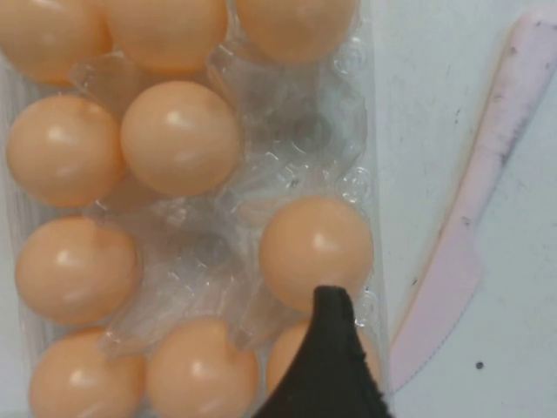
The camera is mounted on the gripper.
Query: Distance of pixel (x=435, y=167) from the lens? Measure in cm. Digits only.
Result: 23.2
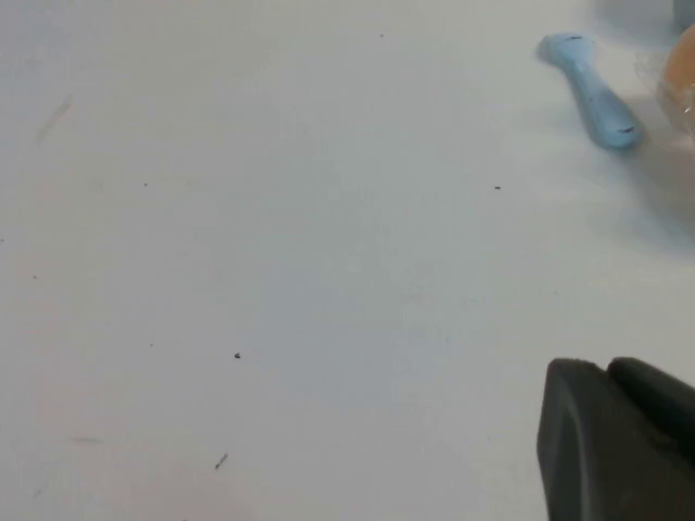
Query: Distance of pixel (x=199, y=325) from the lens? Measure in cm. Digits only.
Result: 32.0
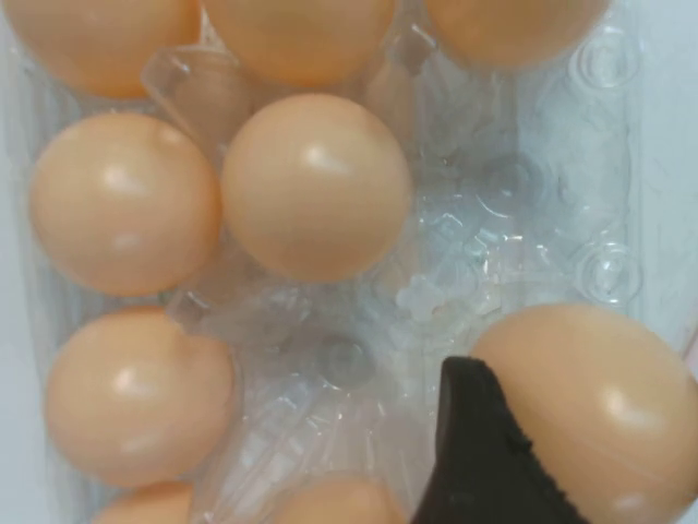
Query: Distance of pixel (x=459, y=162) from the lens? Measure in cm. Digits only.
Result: 17.3
